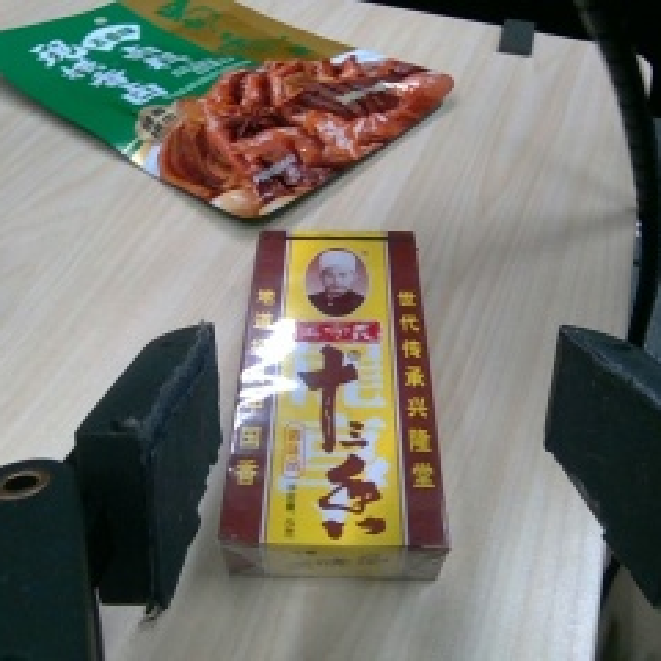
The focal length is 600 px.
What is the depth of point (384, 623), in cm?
16.0
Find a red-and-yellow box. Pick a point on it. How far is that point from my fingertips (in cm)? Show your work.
Where the fingertips would meet: at (384, 370), depth: about 11.4 cm
Red-and-yellow box: at (340, 403), depth: about 17.5 cm
Ahead = object depth - fingertip depth = 17.5 - 11.4 = 6.1 cm
Right of the fingertips: about -0.8 cm
Down from the fingertips: about 1.4 cm
Total distance = sqrt(ahead^2 + right^2 + down^2) = sqrt(6.1^2 + (-0.8)^2 + 1.4^2) = 6.3 cm
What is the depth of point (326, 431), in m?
0.17
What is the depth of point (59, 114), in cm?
30.7
